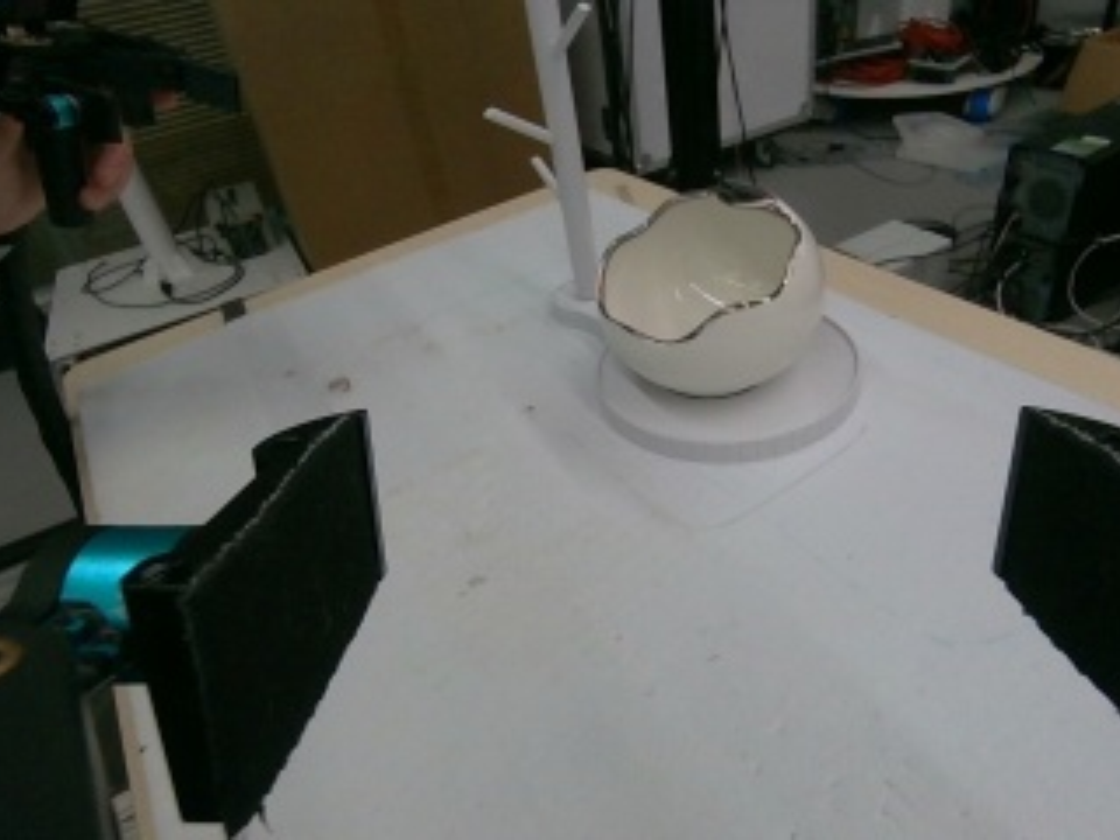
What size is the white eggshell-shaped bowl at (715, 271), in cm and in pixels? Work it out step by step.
True size ~ 12.9 cm
Edges: (600, 294), (820, 294)
Apparent size = 820 - 600 = 220 px
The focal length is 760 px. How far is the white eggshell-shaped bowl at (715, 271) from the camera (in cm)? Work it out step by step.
Depth = focal length * true size / apparent size = 760 * 12.9 / 220 = 44.6 cm
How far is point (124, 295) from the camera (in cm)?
211.5
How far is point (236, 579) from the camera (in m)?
0.07
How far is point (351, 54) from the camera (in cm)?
178.1
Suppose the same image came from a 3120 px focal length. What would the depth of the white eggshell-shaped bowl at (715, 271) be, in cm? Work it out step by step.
Depth = focal length * true size / apparent size = 3120 * 12.9 / 220 = 182.9 cm
